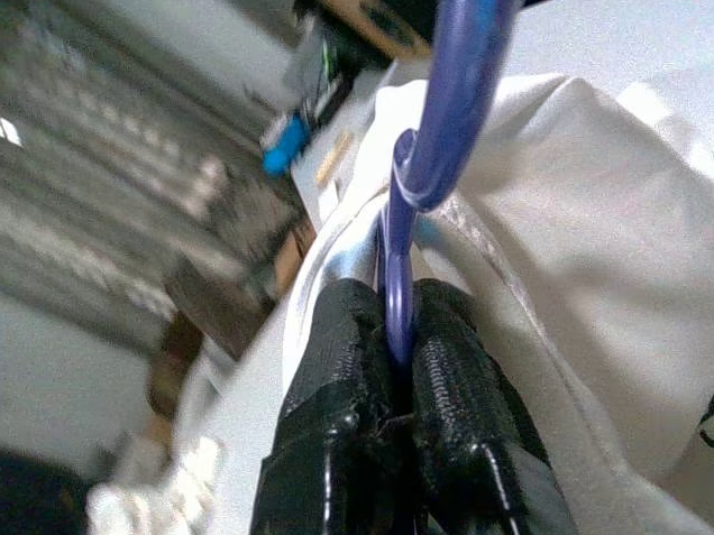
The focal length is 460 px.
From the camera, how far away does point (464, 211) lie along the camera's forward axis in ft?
0.36

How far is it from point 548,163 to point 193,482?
0.66 m

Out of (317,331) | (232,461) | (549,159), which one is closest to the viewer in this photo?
(317,331)

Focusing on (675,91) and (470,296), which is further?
(675,91)

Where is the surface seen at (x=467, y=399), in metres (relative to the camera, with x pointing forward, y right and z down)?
(0.059, 0.014, 0.017)

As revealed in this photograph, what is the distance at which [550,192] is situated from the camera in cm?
13.3

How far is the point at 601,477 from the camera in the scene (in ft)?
0.24

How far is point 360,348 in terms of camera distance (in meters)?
0.07

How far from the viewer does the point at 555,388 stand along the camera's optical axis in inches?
3.20

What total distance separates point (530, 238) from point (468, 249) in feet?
0.12

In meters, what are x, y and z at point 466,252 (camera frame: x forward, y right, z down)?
(0.103, 0.025, -0.003)

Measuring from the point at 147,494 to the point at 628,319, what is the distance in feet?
2.30

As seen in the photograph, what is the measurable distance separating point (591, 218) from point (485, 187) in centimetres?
3.4

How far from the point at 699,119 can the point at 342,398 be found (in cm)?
26.6

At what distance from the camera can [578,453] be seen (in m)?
0.08

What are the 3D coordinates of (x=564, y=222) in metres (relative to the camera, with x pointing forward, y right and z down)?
(0.132, 0.061, -0.013)

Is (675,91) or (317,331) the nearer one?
(317,331)

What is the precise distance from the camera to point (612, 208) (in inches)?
5.35

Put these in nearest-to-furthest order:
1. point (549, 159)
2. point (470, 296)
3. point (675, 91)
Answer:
1. point (470, 296)
2. point (549, 159)
3. point (675, 91)

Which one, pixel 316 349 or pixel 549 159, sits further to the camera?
pixel 549 159

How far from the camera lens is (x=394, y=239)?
80 millimetres

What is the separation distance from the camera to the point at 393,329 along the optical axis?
0.240ft

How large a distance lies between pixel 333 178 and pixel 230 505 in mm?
540
